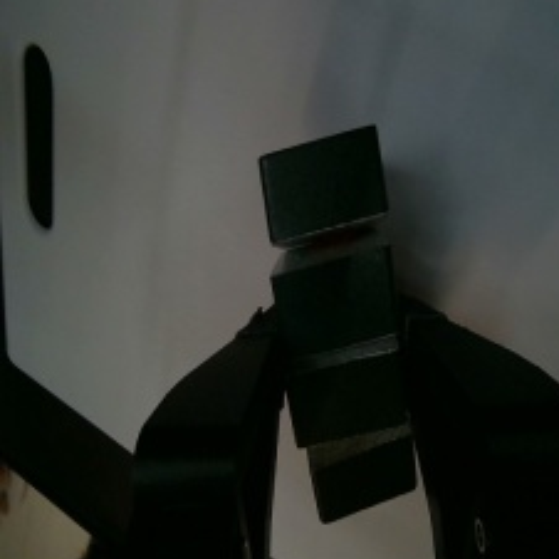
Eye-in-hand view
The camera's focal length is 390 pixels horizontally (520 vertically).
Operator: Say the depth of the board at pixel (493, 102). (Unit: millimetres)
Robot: About 148 millimetres
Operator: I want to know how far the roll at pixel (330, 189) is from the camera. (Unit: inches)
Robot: About 4.4 inches
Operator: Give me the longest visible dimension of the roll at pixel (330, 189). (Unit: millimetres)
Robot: About 34 millimetres
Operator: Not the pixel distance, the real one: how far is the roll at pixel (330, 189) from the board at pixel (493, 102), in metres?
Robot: About 0.080 metres
